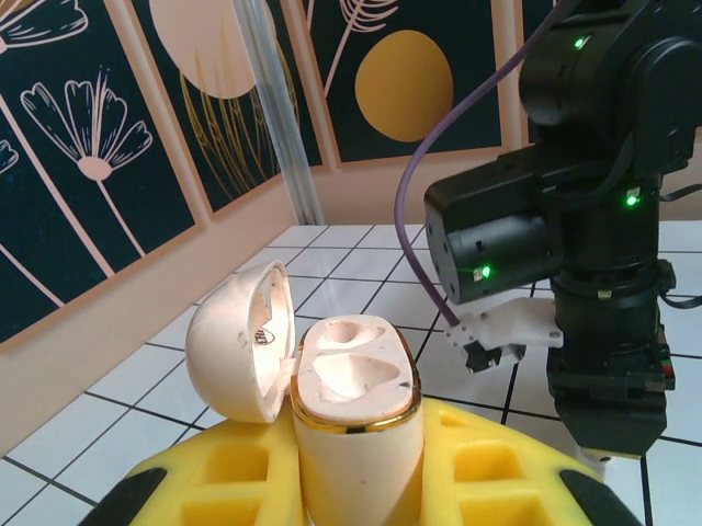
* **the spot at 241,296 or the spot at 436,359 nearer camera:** The spot at 241,296
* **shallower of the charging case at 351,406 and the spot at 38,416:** The charging case at 351,406
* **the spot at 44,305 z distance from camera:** 0.511m
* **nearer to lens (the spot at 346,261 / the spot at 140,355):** The spot at 140,355
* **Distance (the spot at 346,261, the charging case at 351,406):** 0.652m
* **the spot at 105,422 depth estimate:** 0.490m
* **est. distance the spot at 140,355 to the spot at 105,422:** 0.122m
